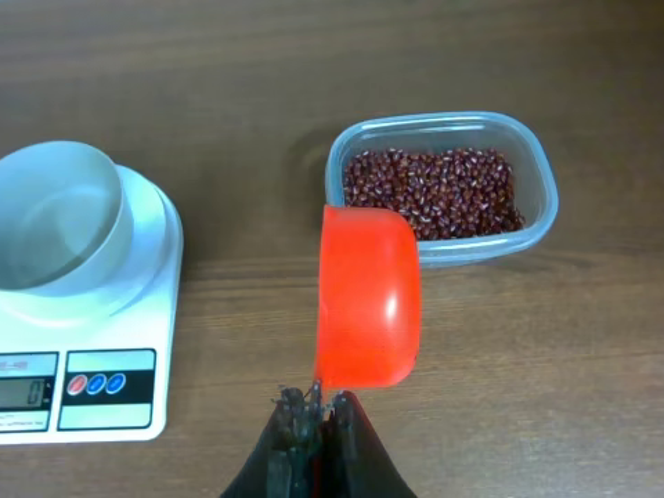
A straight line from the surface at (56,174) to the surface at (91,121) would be 131 mm long.
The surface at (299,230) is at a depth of 394 mm.
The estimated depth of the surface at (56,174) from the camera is 350 mm.
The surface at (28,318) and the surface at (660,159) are 559 mm apart.
